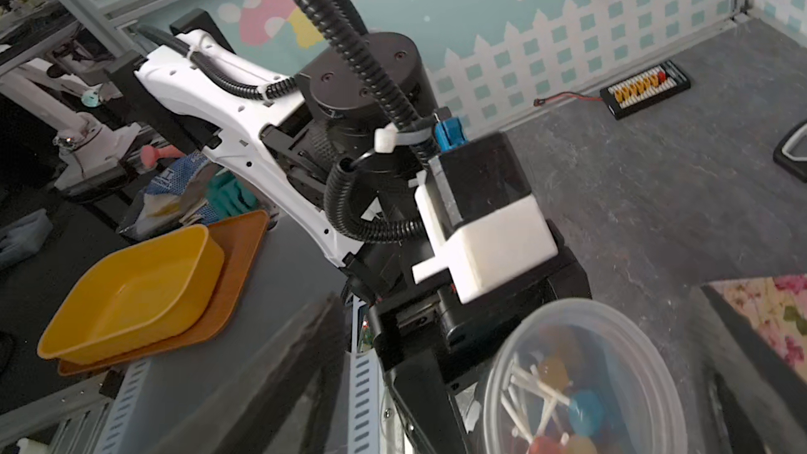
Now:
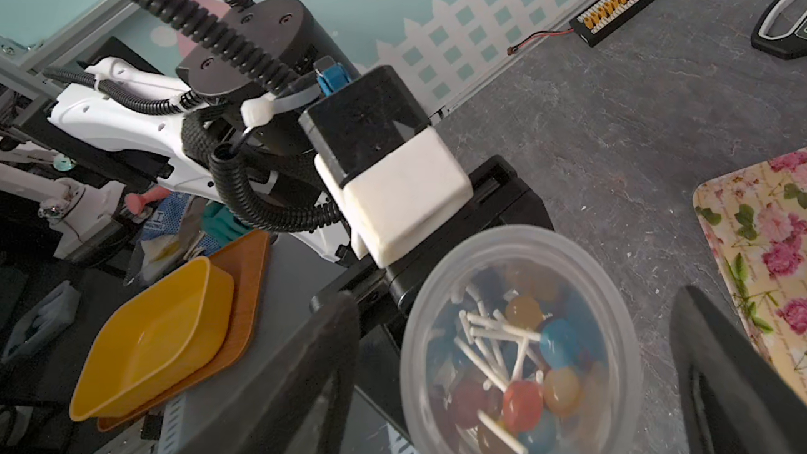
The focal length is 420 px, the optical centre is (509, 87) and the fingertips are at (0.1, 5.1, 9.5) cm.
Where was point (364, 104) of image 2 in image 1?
[483, 162]
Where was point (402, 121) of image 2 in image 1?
[510, 183]
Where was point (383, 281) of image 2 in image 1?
[434, 310]
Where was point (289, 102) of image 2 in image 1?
[409, 137]
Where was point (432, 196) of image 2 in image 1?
[527, 256]
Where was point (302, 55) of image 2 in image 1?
[409, 91]
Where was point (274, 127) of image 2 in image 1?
[393, 157]
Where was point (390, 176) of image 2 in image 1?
[496, 229]
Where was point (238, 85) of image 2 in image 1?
[356, 106]
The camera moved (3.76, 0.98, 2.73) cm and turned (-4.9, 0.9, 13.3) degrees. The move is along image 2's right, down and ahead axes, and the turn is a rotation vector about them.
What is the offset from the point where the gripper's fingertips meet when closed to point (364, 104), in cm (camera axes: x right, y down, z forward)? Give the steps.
Same point in image 1: (483, 162)
Lens distortion: small
Corrected for the turn = (483, 162) rotated by (4.9, -0.9, -13.3) degrees = (490, 130)
Shift in x = 490 − 364 = 126 px
Pixels from centre = 490 − 509 = -19 px
Depth = (focal length × move right − pixels from centre × move ahead) / shift = (420 × 3.76 − (-19) × 2.73) / 126 = (1579.2 − (-51.87)) / 126 = 1631.07 / 126 = 12.9 cm
Right of the camera = (x − centre x) × depth / focal length = (364 − 509) × 12.9 / 420 = -4.5 cm
Down from the camera = (y − centre y) × depth / focal length = (104 − 87) × 12.9 / 420 = 0.5 cm
Offset = (right, down, depth) − fingertips = (-4.5, 0.5, 12.9) − (0.1, 5.1, 9.5) = (-4.6, -4.6, 3.4) cm
Between the fingers? no
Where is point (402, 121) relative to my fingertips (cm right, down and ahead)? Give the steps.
Same point in image 1: (510, 183)
Lens distortion: small
Corrected for the turn = (510, 183) rotated by (4.9, -0.9, -13.3) degrees = (521, 144)
Shift in x = 521 − 402 = 119 px
Pixels from centre = 521 − 509 = 12 px
Depth = (focal length × move right − pixels from centre × move ahead) / shift = (420 × 3.76 − 12 × 2.73) / 119 = (1579.2 − 32.76) / 119 = 1546.44 / 119 = 13.0 cm
Right of the camera = (x − centre x) × depth / focal length = (402 − 509) × 13.0 / 420 = -3.3 cm
Down from the camera = (y − centre y) × depth / focal length = (121 − 87) × 13.0 / 420 = 1.1 cm
Offset = (right, down, depth) − fingertips = (-3.3, 1.1, 13.0) − (0.1, 5.1, 9.5) = (-3.4, -4.0, 3.5) cm
Between the fingers? no
